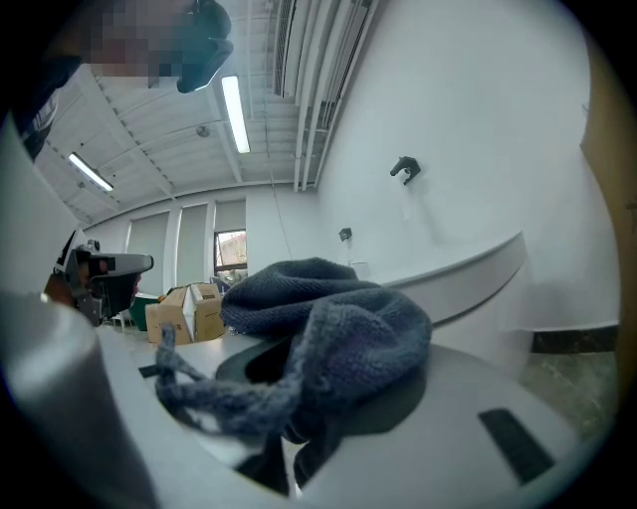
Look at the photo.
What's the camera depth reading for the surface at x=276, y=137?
2.08 m
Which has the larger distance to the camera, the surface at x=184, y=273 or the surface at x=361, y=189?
the surface at x=184, y=273
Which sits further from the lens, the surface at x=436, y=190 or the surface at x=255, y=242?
the surface at x=255, y=242
